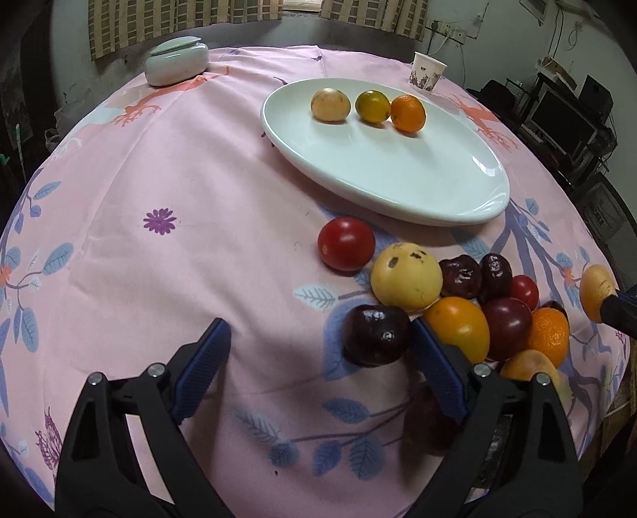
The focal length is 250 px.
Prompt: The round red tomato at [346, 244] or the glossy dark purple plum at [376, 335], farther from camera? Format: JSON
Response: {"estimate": "round red tomato"}

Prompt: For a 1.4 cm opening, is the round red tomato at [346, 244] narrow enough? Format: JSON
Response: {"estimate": false}

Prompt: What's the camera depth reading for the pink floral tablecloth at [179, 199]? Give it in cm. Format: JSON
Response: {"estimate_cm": 15.8}

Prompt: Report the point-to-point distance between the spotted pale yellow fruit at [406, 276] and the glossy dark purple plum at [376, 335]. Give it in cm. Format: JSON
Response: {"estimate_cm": 3.1}

